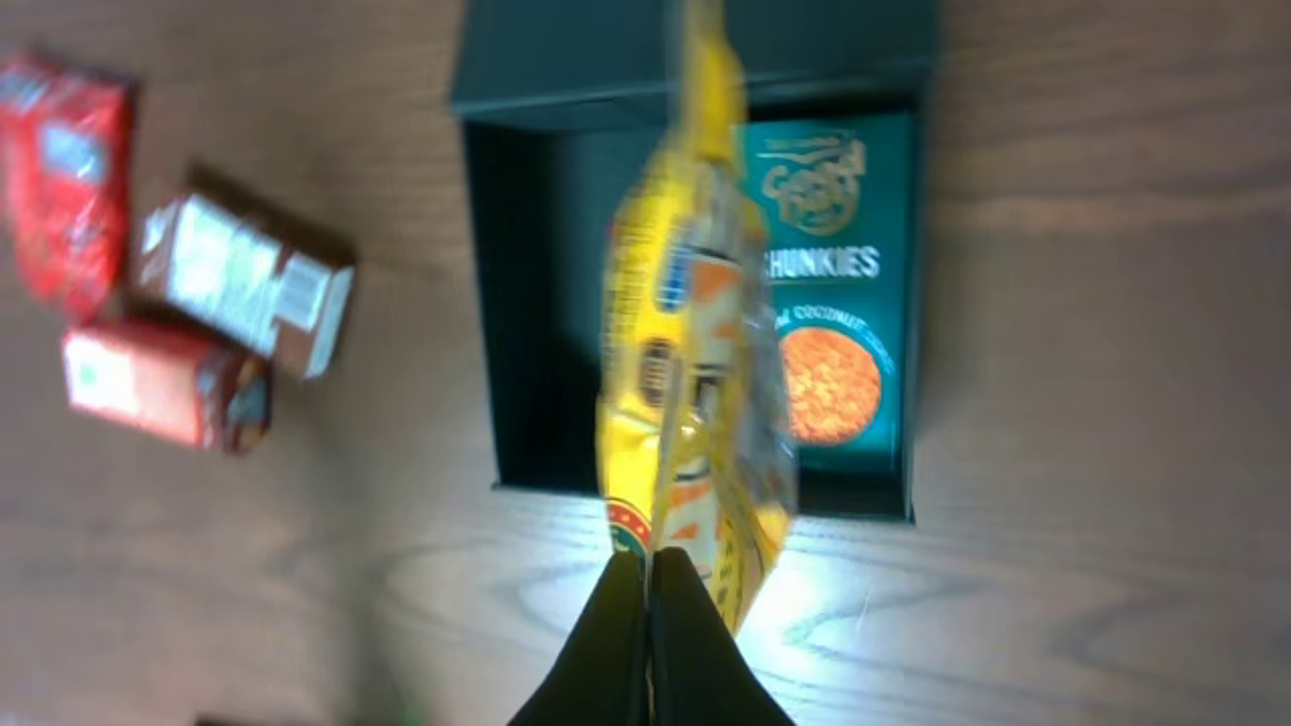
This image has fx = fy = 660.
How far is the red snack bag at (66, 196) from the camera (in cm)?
46.9
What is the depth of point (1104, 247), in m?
0.29
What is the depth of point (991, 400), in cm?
32.3
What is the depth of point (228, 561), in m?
0.53
